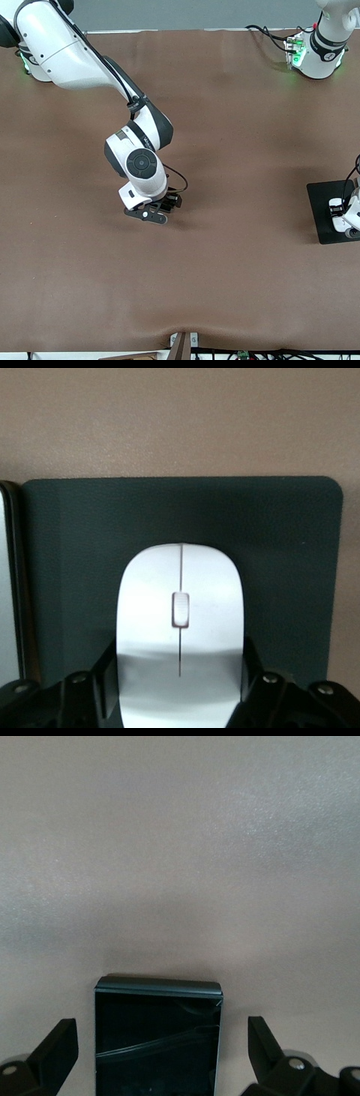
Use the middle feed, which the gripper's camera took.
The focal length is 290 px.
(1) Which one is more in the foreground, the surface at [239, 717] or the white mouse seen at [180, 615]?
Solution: The surface at [239, 717]
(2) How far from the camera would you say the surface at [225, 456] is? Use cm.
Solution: 14.0 centimetres
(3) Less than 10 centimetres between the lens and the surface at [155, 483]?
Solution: Nope
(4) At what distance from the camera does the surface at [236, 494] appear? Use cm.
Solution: 14.2 centimetres
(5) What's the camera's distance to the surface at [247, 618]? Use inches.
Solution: 6.0 inches
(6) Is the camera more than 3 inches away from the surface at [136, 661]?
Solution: Yep
